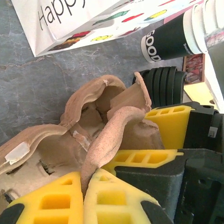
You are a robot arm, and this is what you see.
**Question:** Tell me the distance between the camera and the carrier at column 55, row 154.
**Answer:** 7.1 in.

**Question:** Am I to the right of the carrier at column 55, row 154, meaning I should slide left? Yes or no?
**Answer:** Yes.

